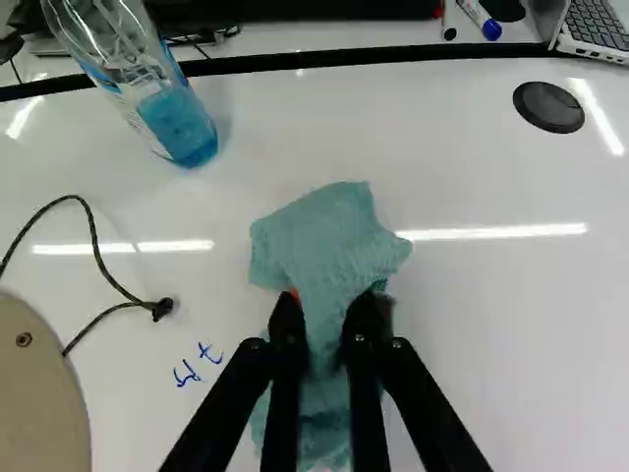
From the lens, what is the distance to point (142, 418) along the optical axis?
17.9 centimetres

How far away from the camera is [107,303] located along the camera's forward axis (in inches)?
8.34

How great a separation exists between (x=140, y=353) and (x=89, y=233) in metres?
0.140

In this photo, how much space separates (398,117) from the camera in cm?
28.5

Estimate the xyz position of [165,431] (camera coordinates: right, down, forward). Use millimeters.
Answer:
(-121, 143, 176)

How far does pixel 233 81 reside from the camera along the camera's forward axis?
0.312 meters

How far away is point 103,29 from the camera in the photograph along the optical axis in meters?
0.152

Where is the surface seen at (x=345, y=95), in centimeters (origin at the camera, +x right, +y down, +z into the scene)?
(2.9, -18.9, 29.9)

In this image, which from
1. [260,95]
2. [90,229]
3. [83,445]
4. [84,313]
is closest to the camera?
[83,445]

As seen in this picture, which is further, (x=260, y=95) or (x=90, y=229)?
(x=260, y=95)

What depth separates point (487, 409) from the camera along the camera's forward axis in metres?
0.178

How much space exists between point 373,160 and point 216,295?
213 mm

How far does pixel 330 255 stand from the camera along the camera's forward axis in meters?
0.141

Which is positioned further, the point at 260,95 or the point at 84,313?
the point at 260,95

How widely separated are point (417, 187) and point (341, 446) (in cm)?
23.0

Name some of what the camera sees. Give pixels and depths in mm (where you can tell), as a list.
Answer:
- white table (502, 345): 194 mm
- label (130, 109): 192 mm
- bottle (183, 126): 222 mm
- tan hat (40, 393)

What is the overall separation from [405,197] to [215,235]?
198mm

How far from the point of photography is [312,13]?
0.341m
